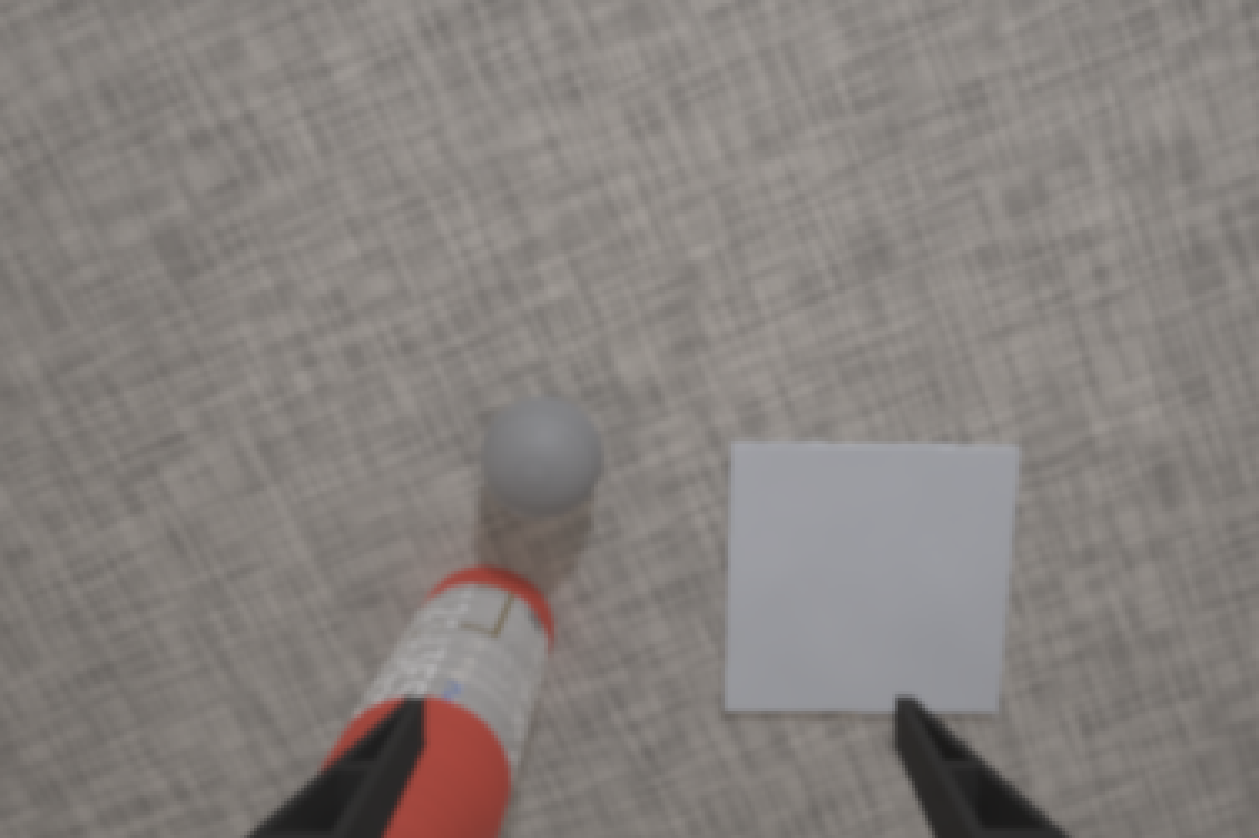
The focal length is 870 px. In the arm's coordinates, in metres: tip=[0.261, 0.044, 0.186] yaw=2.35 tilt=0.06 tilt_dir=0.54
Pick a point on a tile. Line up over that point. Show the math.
Tile: at (866, 575)
Spot straight below the gripper: (670, 453)
Error right in the picture ~ 0.070 m
Error up in the picture ~ -0.043 m
Picture right, in the arm's axes = (cos(yaw), sin(yaw)) = (cos(2.35), sin(2.35)) = (-0.703, 0.711)
Picture up, in the arm's axes = (-sin(yaw), cos(yaw)) = (-0.711, -0.703)
Move = error right * picture right + error up * picture up = 0.070 * (-0.703, 0.711) + (-0.043) * (-0.711, -0.703) = (-0.019, 0.080) m
New position = tip + move = (0.261, 0.044) + (-0.019, 0.080) = (0.242, 0.124) m
Distance to move = sqrt((-0.019)**2 + 0.080**2) = 0.082 m
Lined up before moving (within 0.02 m)? 0.082 >= 0.02, so no
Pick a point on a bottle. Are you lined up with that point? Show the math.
Bottle: at (462, 769)
Spot straight below the gripper: (670, 453)
Error right in the picture ~ -0.050 m
Error up in the picture ~ -0.051 m
Picture right, in the arm's axes = (cos(yaw), sin(yaw)) = (cos(2.35), sin(2.35)) = (-0.703, 0.711)
Picture up, in the arm's axes = (-sin(yaw), cos(yaw)) = (-0.711, -0.703)
Move = error right * picture right + error up * picture up = -0.050 * (-0.703, 0.711) + (-0.051) * (-0.711, -0.703) = (0.071, 0.000) m
New position = tip + move = (0.261, 0.044) + (0.071, 0.000) = (0.332, 0.044) m
Distance to move = sqrt(0.071**2 + 0.000**2) = 0.071 m
Lined up (within 0.02 m)? 0.071 >= 0.02, so no
